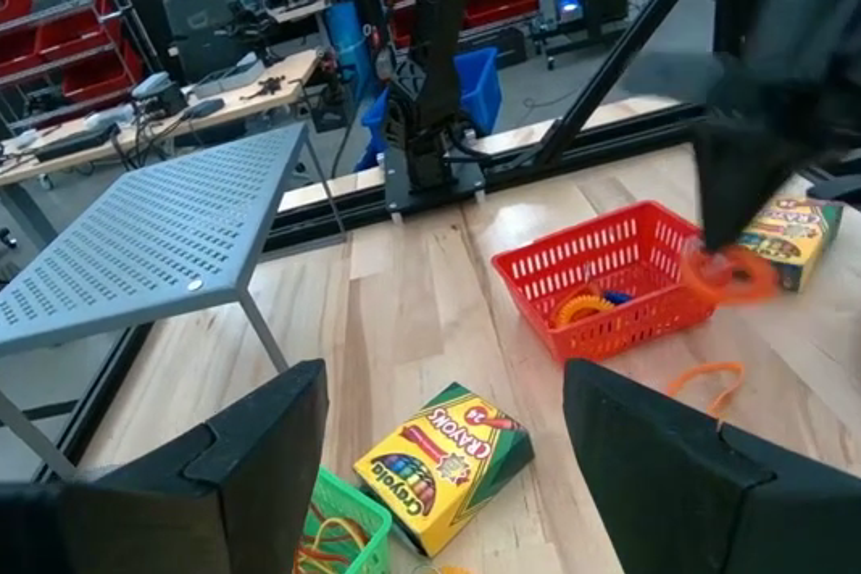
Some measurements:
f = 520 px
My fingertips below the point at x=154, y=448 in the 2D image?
No

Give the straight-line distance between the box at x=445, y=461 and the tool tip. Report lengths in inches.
Approximately 9.4 inches

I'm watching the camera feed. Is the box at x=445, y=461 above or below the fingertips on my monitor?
Below

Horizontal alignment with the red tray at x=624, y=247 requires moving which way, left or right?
Right

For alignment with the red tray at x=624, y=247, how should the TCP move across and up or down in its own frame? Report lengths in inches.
Right: 7.4 inches and down: 2.5 inches

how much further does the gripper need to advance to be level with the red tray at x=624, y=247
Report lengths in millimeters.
Approximately 355 millimeters

